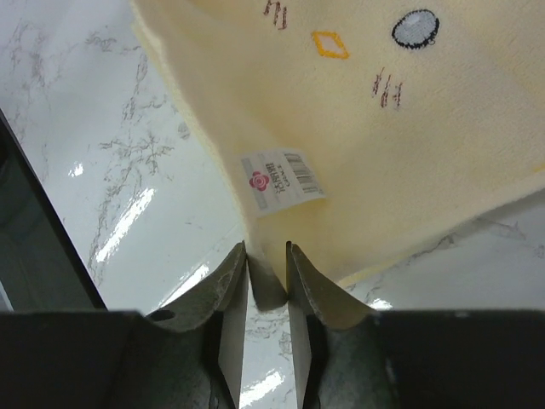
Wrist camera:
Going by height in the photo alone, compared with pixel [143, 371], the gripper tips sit higher.
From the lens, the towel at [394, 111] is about 162 millimeters away.
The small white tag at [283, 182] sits 33 millimeters from the gripper's fingertips.
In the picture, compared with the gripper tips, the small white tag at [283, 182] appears higher.
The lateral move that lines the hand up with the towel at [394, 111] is 63 millimeters to the right.
